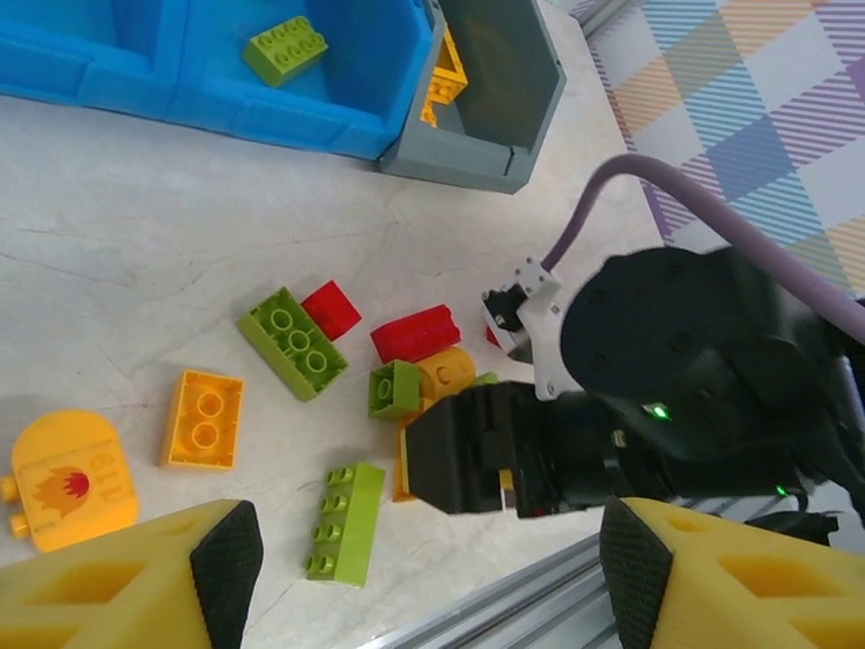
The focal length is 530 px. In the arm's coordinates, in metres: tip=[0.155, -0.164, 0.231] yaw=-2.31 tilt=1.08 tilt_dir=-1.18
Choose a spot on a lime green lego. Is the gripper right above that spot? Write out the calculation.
Lime green lego: at (277, 327)
Where the gripper would land: (139, 569)
Gap right in the image ≈ 0.042 m
Gap up in the image ≈ 0.129 m
Image right, in the arm's axes = (cos(yaw), sin(yaw)) = (cos(-2.31), sin(-2.31)) = (-0.674, -0.739)
Image up, in the arm's axes = (-sin(yaw), cos(yaw)) = (0.739, -0.674)
Move = gap right × image right + gap up × image up = 0.042 × (-0.674, -0.739) + 0.129 × (0.739, -0.674) = (0.067, -0.118) m
Target = tip + move = (0.155, -0.164) + (0.067, -0.118) = (0.222, -0.282) m
Distance to move = √(0.067² + (-0.118)²) = 0.136 m
Lined up (within 0.02 m)? 0.136 ≥ 0.02, so no
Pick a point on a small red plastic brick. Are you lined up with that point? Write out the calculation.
Small red plastic brick: at (329, 307)
Where the gripper would land: (139, 569)
Gap right in the image ≈ 0.069 m
Gap up in the image ≈ 0.147 m
Image right, in the arm's axes = (cos(yaw), sin(yaw)) = (cos(-2.31), sin(-2.31)) = (-0.674, -0.739)
Image up, in the arm's axes = (-sin(yaw), cos(yaw)) = (0.739, -0.674)
Move = gap right × image right + gap up × image up = 0.069 × (-0.674, -0.739) + 0.147 × (0.739, -0.674) = (0.062, -0.150) m
Target = tip + move = (0.155, -0.164) + (0.062, -0.150) = (0.217, -0.314) m
Distance to move = √(0.062² + (-0.150)²) = 0.162 m
Lined up (within 0.02 m)? 0.162 ≥ 0.02, so no
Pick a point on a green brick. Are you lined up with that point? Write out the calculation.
Green brick: at (289, 47)
Where the gripper would land: (139, 569)
Gap right in the image ≈ 0.019 m
Gap up in the image ≈ 0.350 m
Image right, in the arm's axes = (cos(yaw), sin(yaw)) = (cos(-2.31), sin(-2.31)) = (-0.674, -0.739)
Image up, in the arm's axes = (-sin(yaw), cos(yaw)) = (0.739, -0.674)
Move = gap right × image right + gap up × image up = 0.019 × (-0.674, -0.739) + 0.350 × (0.739, -0.674) = (0.246, -0.250) m
Target = tip + move = (0.155, -0.164) + (0.246, -0.250) = (0.401, -0.414) m
Distance to move = √(0.246² + (-0.250)²) = 0.351 m
Lined up (within 0.02 m)? 0.351 ≥ 0.02, so no
